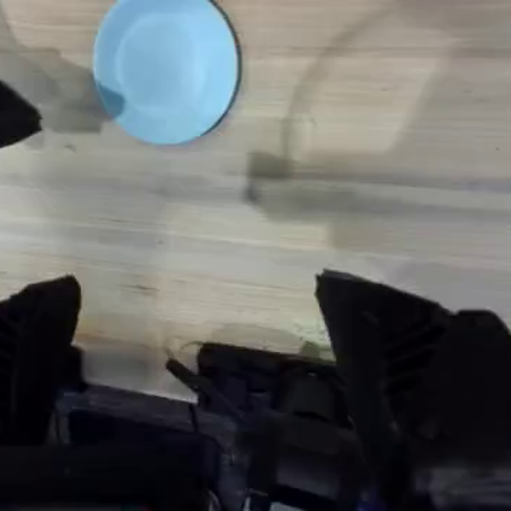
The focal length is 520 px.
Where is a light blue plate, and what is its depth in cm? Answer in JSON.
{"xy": [165, 44], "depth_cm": 38.7}
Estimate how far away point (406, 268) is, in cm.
39.7
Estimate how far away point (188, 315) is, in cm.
46.5
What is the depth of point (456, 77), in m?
0.34
